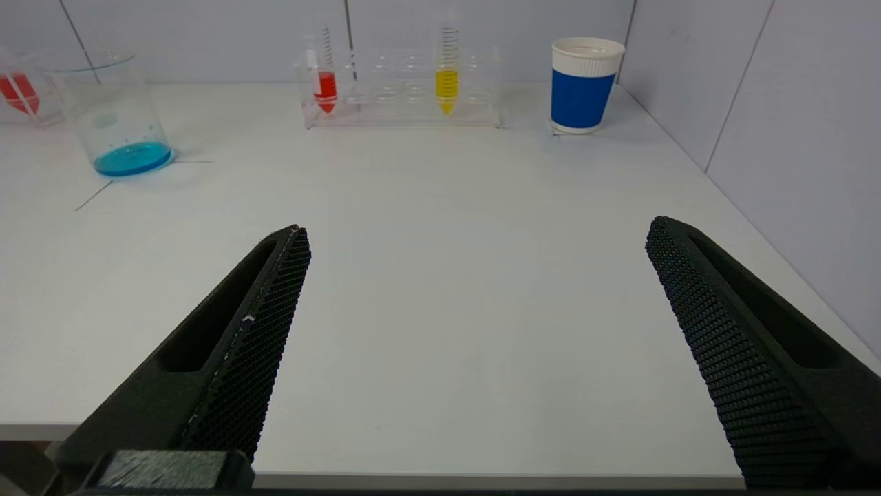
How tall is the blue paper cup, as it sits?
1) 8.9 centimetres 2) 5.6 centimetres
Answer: 1
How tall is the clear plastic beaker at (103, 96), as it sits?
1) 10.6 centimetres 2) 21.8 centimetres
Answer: 1
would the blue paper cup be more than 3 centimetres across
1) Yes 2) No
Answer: 1
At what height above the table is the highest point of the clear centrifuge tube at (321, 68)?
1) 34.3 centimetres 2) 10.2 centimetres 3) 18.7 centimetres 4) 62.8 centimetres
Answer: 2
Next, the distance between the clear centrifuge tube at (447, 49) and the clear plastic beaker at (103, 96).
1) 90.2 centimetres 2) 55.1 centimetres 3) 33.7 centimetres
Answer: 3
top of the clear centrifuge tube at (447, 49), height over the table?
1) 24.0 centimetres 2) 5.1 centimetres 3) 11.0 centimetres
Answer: 3
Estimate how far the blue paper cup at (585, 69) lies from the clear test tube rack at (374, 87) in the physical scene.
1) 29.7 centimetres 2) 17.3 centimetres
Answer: 1
